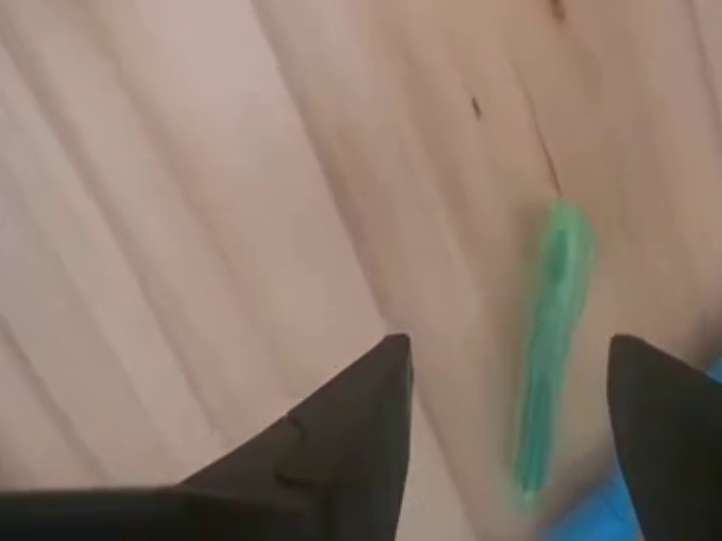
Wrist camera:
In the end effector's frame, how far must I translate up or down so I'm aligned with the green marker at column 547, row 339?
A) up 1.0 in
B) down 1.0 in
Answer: B)
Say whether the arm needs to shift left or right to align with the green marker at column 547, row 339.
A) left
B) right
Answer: B)
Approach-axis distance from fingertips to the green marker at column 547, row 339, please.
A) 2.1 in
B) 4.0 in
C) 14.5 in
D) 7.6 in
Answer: A)
